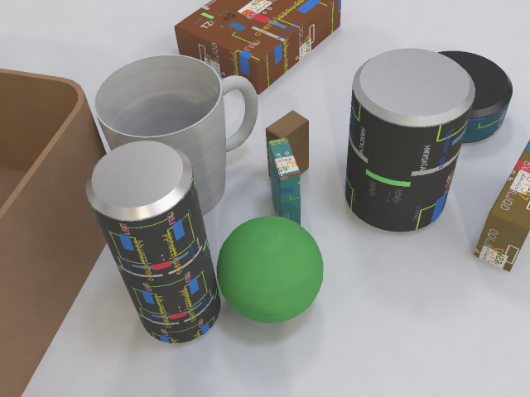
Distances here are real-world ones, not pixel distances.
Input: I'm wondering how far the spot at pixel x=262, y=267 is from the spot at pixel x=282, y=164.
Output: around 3.1 in
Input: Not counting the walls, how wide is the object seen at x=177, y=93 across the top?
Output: around 3.3 in
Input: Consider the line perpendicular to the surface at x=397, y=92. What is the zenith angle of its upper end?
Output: around 0 deg
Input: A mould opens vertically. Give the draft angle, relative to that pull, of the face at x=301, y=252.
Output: around 53 deg
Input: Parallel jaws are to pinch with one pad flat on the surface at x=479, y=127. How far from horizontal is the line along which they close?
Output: around 0 deg
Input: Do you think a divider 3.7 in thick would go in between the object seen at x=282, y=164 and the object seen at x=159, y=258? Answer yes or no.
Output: no
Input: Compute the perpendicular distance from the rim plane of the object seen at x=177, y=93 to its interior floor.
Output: around 3.5 in
